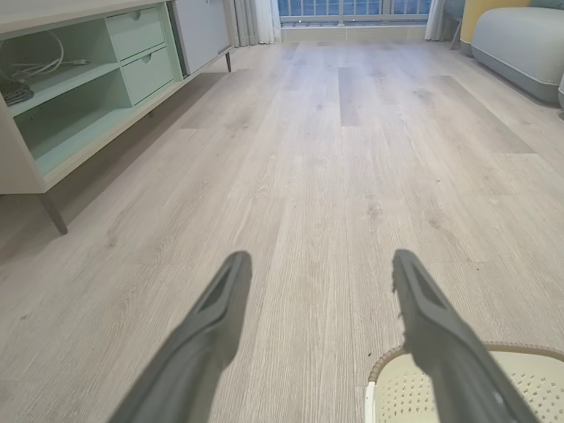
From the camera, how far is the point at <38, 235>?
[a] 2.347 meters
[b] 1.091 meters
[b]
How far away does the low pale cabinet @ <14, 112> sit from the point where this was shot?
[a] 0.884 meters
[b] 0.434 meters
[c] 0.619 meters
[a]
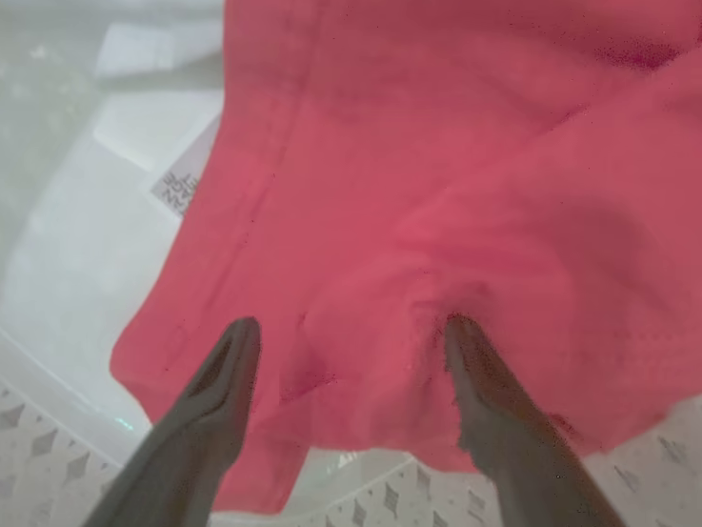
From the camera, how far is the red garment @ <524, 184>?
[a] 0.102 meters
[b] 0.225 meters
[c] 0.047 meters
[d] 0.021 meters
[a]
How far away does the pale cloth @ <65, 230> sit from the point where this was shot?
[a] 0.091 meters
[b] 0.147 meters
[b]
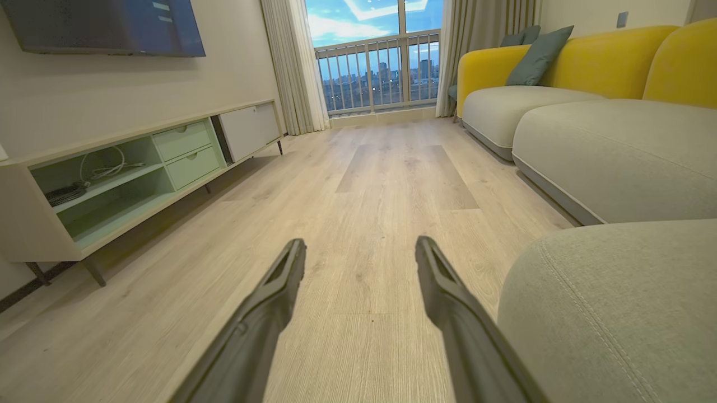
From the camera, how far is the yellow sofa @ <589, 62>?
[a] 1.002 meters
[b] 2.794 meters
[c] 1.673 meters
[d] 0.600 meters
[c]
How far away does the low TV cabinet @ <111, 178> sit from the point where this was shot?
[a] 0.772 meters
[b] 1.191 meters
[b]
